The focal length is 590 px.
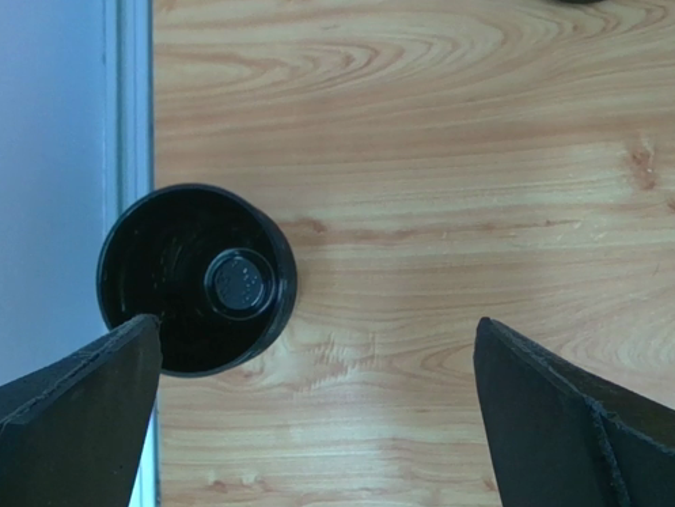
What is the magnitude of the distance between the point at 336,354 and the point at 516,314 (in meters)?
0.118

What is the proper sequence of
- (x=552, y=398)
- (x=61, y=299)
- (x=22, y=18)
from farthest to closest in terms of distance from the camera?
(x=61, y=299) > (x=22, y=18) > (x=552, y=398)

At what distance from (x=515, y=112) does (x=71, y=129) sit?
12.17 inches

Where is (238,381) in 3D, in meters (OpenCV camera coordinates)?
(-0.066, 0.085, 0.388)

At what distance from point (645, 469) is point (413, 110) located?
1.124 feet

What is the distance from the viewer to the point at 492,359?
0.437 ft

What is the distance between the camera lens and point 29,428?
8.0cm

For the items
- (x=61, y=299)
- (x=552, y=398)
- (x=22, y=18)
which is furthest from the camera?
(x=61, y=299)

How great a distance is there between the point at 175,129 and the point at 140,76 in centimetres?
5.9

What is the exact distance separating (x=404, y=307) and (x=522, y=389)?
0.267 meters

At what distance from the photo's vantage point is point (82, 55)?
0.435 metres

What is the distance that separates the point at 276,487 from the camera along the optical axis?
38.0cm

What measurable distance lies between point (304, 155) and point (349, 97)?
50 millimetres

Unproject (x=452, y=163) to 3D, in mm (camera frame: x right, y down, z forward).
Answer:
(75, -58, 386)

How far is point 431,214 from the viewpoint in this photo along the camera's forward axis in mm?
385

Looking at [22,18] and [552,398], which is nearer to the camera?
[552,398]

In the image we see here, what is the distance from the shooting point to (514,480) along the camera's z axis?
4.67 inches

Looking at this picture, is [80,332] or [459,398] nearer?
[459,398]

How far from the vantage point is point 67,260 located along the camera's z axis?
1.326ft

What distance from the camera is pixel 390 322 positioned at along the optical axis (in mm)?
381

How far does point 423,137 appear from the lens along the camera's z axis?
39.0cm

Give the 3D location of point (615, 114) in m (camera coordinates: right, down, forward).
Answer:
(0.177, -0.088, 0.378)
